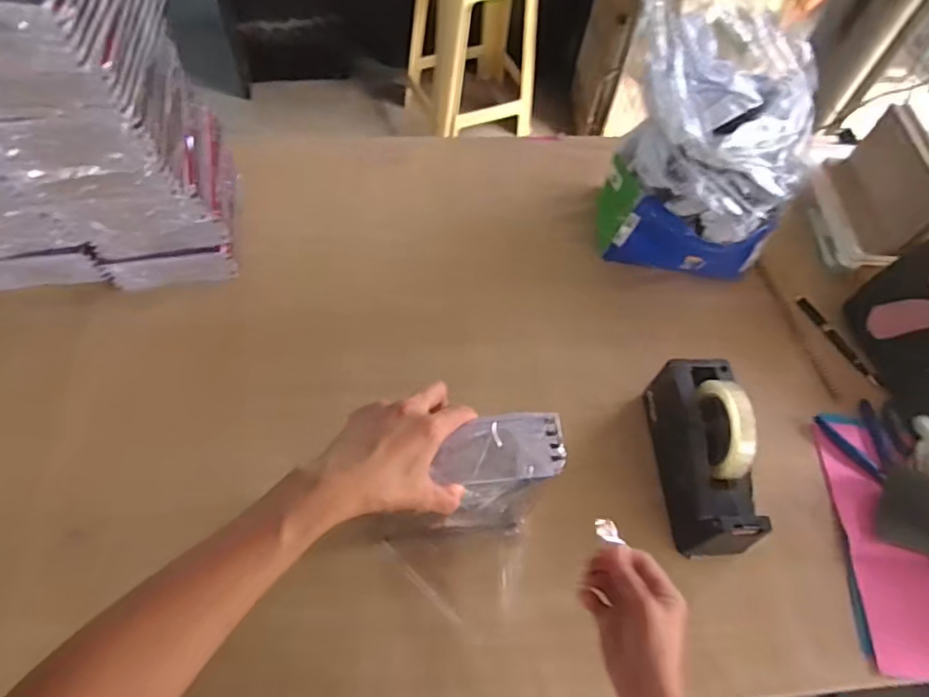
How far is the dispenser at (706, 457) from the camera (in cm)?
59.6
